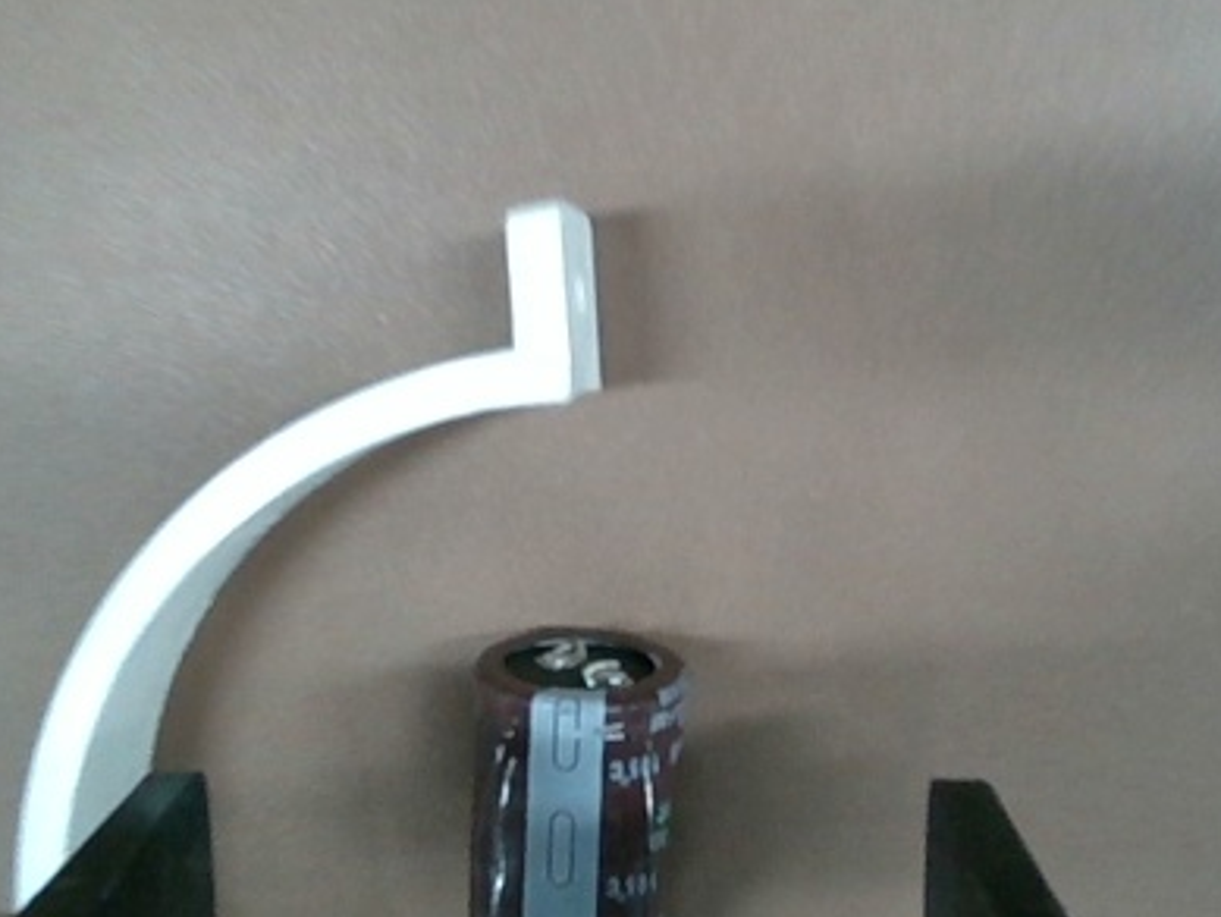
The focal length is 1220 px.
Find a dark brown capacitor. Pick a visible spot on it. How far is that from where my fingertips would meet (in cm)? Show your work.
Where the fingertips would meet: at (567, 844), depth: about 16.4 cm
Dark brown capacitor: at (582, 708), depth: about 15.5 cm
Forward = object depth - fingertip depth = 15.5 - 16.4 = -0.9 cm
Right of the fingertips: about 0.2 cm
Down from the fingertips: about -2.1 cm
Straight-line distance = sqrt(forward^2 + right^2 + down^2) = sqrt((-0.9)^2 + 0.2^2 + (-2.1)^2) = 2.3 cm
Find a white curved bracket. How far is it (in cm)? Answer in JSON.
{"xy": [102, 730], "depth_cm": 16.7}
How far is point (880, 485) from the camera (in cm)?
17.7
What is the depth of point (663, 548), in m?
0.18
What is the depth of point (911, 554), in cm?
17.8
